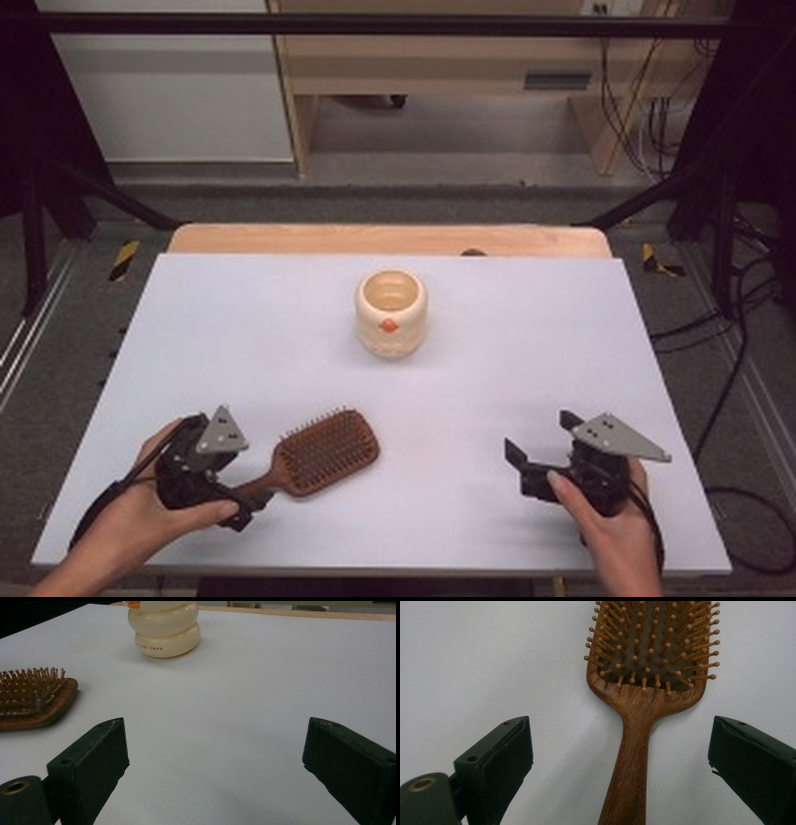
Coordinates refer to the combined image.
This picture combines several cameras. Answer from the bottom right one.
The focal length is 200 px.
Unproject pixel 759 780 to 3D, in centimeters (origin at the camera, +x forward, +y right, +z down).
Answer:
(6.8, 5.5, 2.3)

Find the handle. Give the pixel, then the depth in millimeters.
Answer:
[631,764], 120 millimeters

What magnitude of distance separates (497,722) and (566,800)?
0.08 m

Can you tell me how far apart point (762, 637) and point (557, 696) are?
167mm

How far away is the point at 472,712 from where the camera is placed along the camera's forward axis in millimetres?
159

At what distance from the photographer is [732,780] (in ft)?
0.26

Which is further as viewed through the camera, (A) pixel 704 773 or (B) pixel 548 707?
(B) pixel 548 707

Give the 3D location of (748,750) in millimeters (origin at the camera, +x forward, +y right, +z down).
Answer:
(71, 54, 14)

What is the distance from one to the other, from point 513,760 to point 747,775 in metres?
0.09

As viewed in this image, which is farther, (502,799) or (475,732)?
(475,732)

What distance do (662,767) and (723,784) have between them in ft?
0.13

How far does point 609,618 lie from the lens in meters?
0.12

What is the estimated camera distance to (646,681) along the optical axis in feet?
0.43

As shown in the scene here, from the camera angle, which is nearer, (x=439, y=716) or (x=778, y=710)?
(x=778, y=710)

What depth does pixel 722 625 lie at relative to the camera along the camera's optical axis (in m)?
0.16

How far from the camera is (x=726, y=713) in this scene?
14.2 centimetres

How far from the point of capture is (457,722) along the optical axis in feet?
0.52

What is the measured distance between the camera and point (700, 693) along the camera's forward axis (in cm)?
13.0
